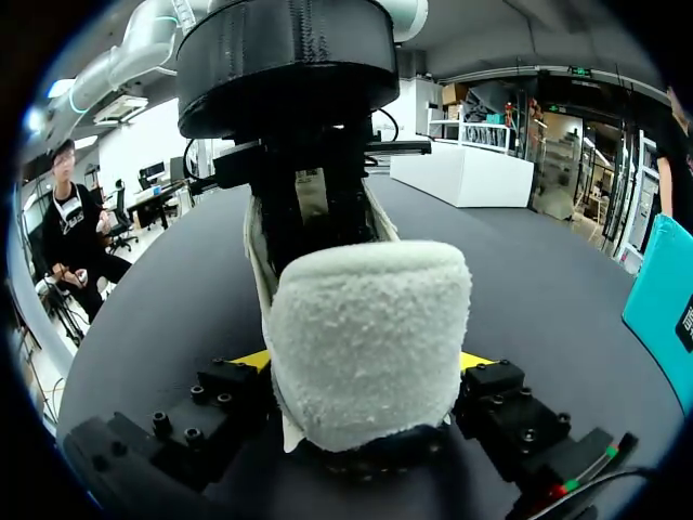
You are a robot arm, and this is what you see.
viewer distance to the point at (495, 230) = 37 centimetres.
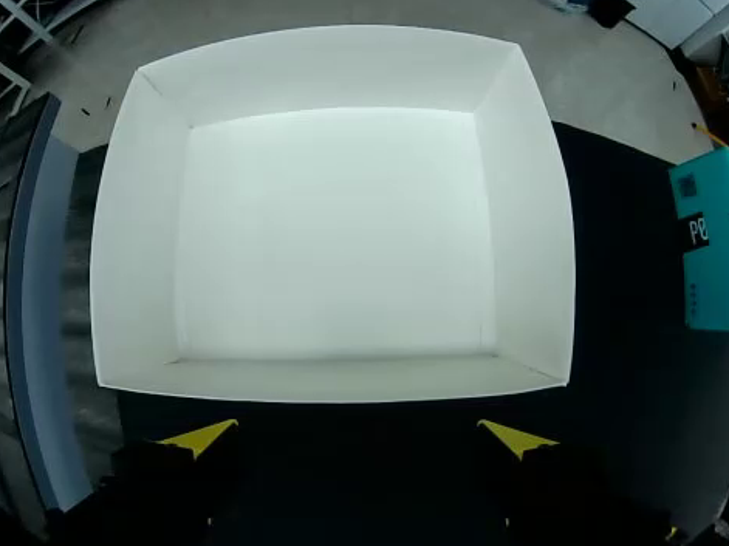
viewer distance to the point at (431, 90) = 33 centimetres.
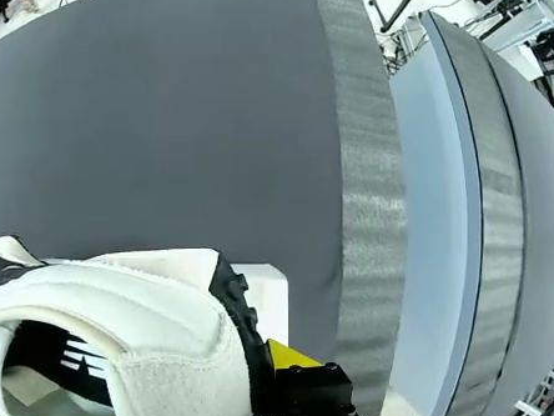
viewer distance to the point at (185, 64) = 40 centimetres.
